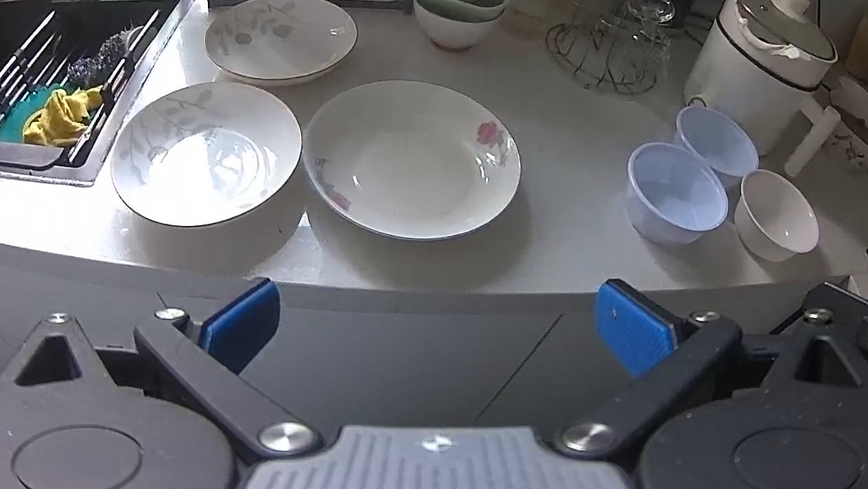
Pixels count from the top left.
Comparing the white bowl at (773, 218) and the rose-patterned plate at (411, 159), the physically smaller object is the white bowl.
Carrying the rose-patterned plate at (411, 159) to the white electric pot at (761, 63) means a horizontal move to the right in the frame.
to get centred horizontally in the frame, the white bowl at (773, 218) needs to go left.
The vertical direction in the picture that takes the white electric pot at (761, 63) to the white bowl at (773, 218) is down.
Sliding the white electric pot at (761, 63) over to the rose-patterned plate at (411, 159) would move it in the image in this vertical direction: down.
